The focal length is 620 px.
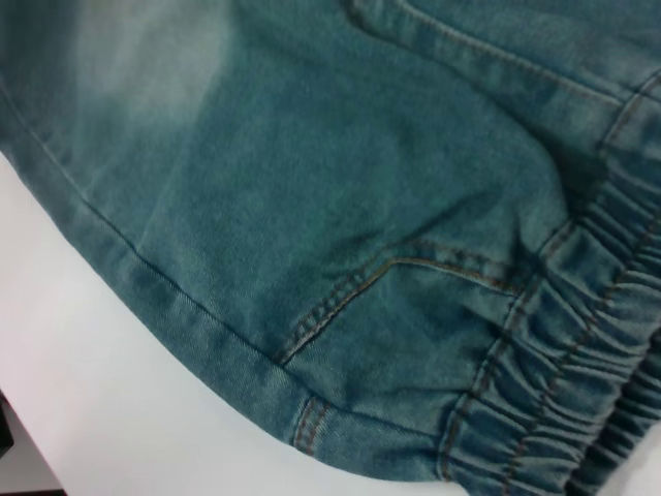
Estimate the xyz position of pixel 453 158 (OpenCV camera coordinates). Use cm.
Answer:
(4.7, -3.7, 25.4)

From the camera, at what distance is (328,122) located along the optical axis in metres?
0.29

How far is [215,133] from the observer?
326mm

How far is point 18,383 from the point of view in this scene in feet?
1.16

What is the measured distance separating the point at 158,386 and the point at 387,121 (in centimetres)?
16.7

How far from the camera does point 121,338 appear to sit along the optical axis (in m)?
0.32

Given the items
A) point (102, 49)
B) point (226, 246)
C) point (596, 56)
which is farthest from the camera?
point (102, 49)

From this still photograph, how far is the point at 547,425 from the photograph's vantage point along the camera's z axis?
211 mm

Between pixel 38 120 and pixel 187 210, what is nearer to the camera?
pixel 187 210

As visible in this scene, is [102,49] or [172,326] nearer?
[172,326]

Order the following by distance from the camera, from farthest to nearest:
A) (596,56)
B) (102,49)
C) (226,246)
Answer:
(102,49)
(226,246)
(596,56)

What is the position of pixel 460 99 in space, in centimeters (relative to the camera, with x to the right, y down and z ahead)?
(5.1, -6.2, 25.9)

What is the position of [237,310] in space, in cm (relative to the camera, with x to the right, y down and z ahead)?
(-4.7, 2.8, 29.0)

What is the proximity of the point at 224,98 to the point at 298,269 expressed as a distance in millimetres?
110

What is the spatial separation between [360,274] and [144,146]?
163mm

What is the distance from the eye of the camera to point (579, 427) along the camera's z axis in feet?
0.68

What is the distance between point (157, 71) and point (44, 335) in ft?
0.53

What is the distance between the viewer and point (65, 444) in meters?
0.32

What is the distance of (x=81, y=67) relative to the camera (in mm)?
400

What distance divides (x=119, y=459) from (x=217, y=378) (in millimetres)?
69

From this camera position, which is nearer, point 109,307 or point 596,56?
point 596,56

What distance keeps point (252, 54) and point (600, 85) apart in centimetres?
17.6

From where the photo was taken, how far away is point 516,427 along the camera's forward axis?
0.21 meters
